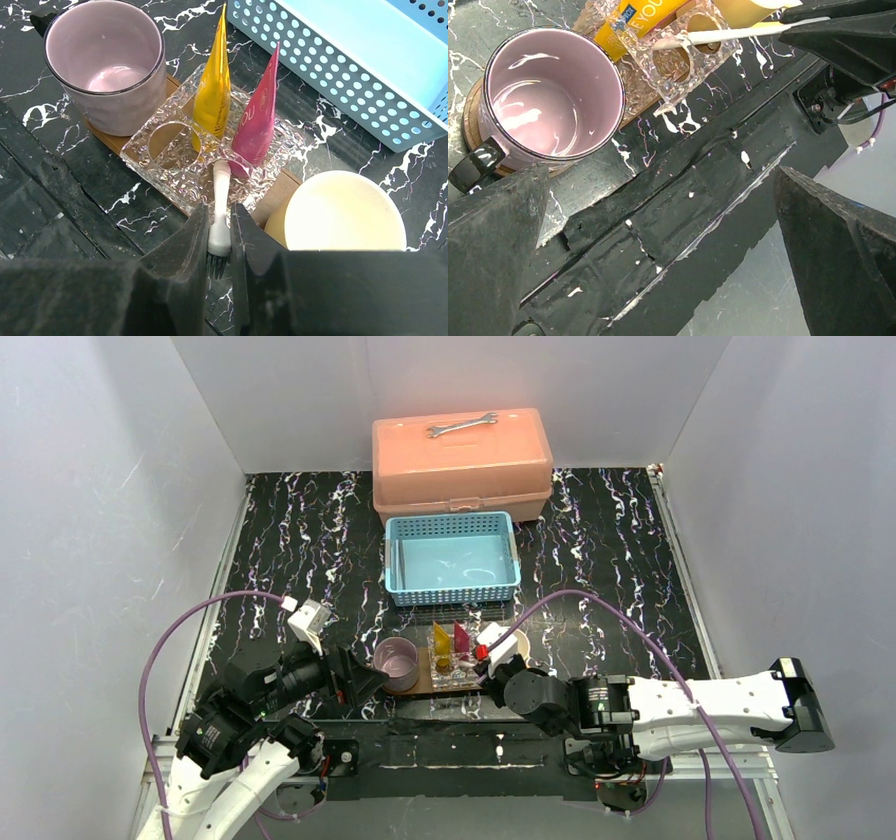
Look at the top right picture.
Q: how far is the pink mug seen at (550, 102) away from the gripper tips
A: approx. 190 mm
